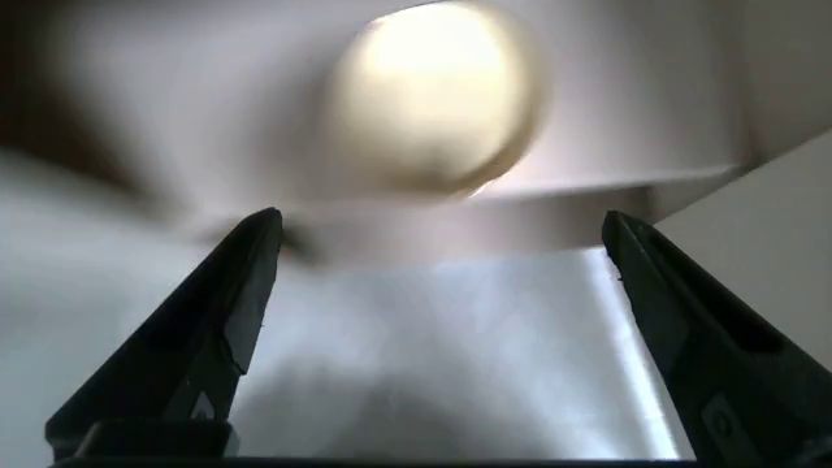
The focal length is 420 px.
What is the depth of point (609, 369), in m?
0.636
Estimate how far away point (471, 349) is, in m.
0.682
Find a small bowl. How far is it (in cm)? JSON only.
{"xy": [436, 96], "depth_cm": 29.1}
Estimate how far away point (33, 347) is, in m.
0.591
